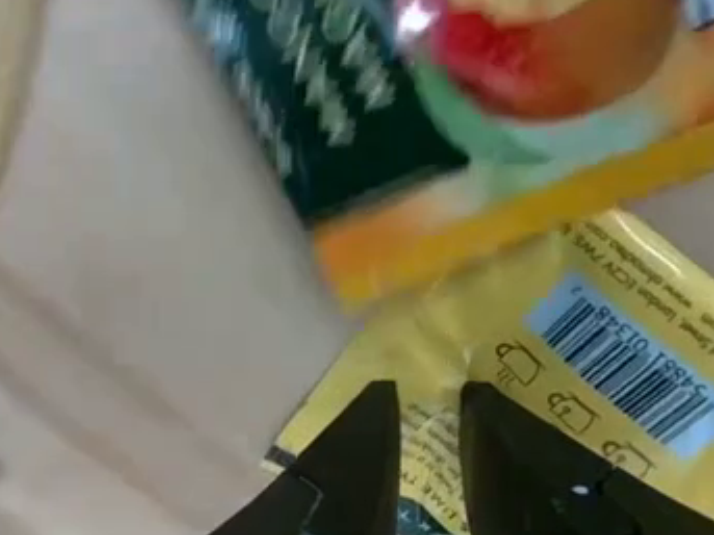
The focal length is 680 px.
depth of the point at <300, 302>:
0.106 m
the point at <381, 296> distance from viewpoint:
0.100 m
distance from camera to the point at <694, 232>:
0.088 m
greater camera distance (the point at <338, 406>, the point at <690, 38>):
The point at <338, 406>
the point at <479, 427> distance from lens:
0.090 m
distance from the point at <338, 406> to the point at <690, 38>:
0.073 m
range to the point at <396, 248>:
0.094 m
